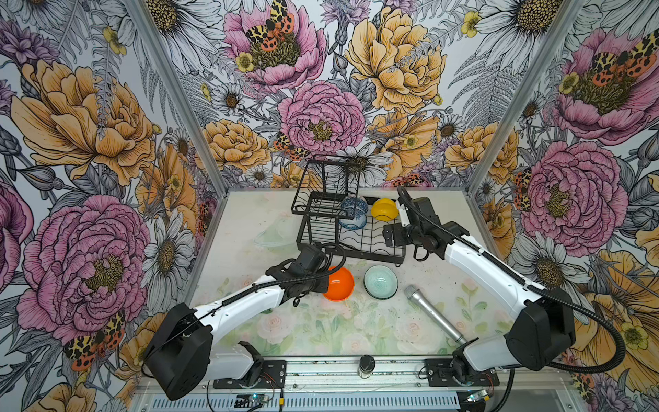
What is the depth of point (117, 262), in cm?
67.0
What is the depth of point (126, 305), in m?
0.70
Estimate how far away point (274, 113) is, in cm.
98.5
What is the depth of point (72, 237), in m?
0.56
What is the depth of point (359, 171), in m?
1.21
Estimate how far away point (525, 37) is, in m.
0.80
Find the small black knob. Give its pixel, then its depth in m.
(367, 362), 0.686 m
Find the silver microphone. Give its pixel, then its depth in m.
(412, 291), 0.879 m
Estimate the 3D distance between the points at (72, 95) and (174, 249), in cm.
51.7
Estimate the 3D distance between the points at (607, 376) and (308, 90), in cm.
118.0
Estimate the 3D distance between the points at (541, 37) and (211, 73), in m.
1.06
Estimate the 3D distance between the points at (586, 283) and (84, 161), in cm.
129.0
